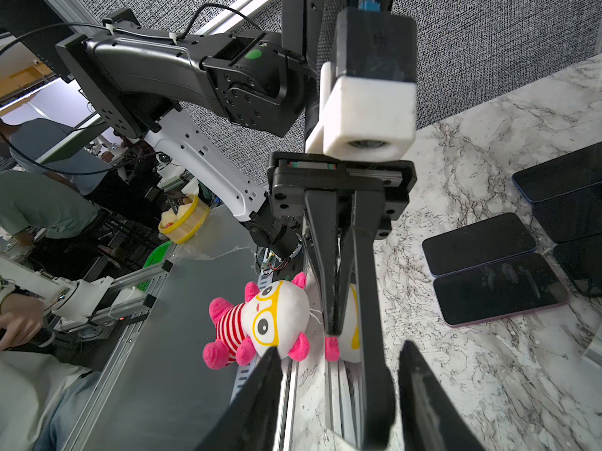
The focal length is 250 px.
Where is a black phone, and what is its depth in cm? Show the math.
Position in the image: (512, 287)
Edges: (494, 263), (507, 316)
Size in pixels = sqrt((507 - 494)^2 + (316 - 263)^2) = 55 px
Physical size ≈ 7.0 cm
Depth = focal length * physical size / size in pixels = 250 * 7.0 / 55 = 31.8 cm
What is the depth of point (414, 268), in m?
0.426
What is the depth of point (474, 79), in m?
0.632
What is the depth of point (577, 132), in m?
0.440
